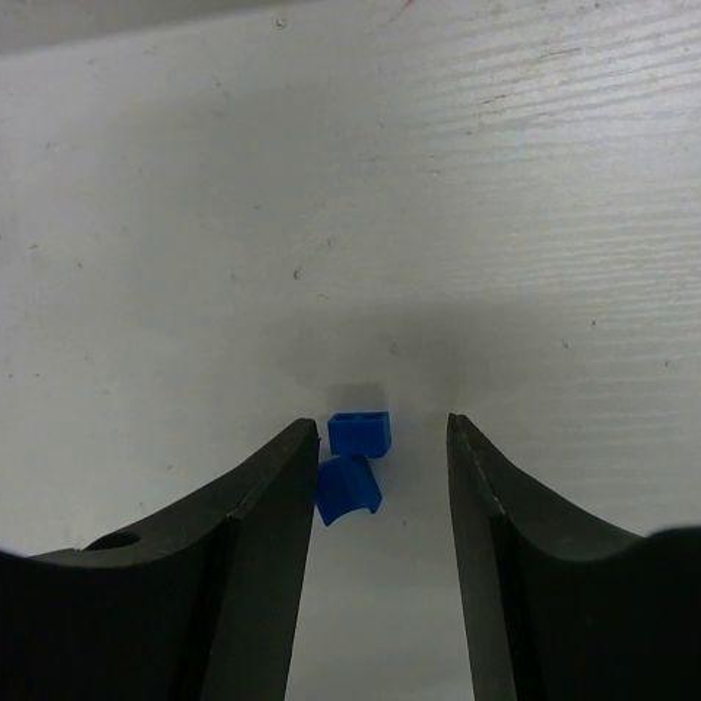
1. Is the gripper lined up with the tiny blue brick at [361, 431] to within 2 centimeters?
yes
